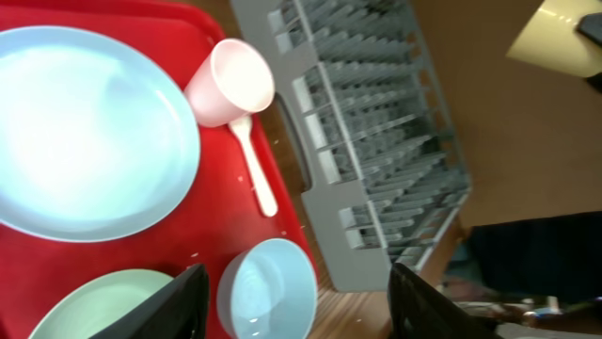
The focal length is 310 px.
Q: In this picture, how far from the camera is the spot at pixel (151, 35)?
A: roughly 13.2 inches
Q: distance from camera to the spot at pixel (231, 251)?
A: roughly 13.5 inches
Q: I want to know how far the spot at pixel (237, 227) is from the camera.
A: roughly 14.0 inches
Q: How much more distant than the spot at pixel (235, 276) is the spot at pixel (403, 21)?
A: roughly 17.3 inches
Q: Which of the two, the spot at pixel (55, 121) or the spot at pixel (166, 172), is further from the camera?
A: the spot at pixel (166, 172)
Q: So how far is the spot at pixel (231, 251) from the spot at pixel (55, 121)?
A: roughly 8.1 inches
